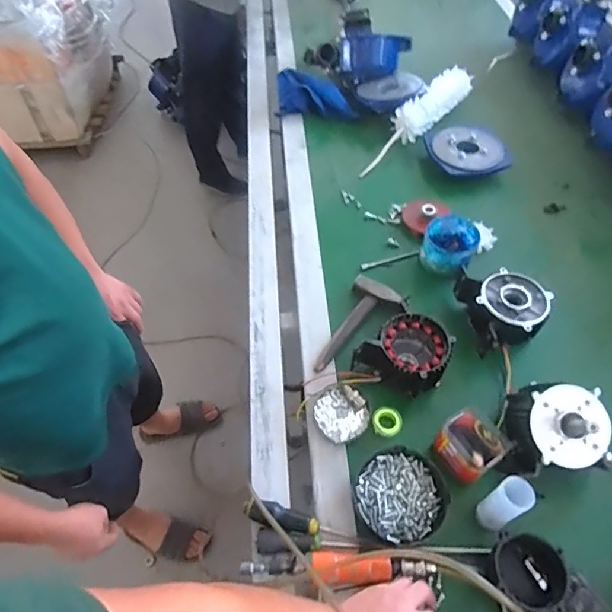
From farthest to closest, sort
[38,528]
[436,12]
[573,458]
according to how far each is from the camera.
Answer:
[436,12], [573,458], [38,528]

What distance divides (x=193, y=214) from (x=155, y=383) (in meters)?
1.215

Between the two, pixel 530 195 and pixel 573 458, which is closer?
pixel 573 458

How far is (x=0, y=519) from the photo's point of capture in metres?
0.587

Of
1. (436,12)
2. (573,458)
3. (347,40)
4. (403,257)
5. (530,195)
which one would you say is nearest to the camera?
(573,458)

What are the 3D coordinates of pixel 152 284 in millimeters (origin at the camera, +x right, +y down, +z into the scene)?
(-711, -97, 2131)

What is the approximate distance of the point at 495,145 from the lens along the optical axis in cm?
123.2

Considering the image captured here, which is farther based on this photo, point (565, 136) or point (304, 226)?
point (565, 136)

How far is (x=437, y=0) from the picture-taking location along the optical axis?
6.588 feet

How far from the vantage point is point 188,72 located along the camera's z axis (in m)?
2.037

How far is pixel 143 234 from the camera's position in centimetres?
216.0

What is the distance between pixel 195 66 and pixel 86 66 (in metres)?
0.849

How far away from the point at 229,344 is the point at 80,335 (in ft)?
3.758

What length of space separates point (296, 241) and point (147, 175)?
1413 mm

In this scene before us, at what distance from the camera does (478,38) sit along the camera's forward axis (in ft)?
6.660

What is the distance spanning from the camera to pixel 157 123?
2203mm

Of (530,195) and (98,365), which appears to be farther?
(530,195)

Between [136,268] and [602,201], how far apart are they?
5.926 feet

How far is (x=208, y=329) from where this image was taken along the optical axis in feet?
6.756

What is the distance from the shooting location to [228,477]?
4.812 feet

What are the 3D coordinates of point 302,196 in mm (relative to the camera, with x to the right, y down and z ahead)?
(-8, -281, 1185)

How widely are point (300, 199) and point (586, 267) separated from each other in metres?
0.730

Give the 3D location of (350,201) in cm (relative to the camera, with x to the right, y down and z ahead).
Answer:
(11.4, -26.4, 117.0)
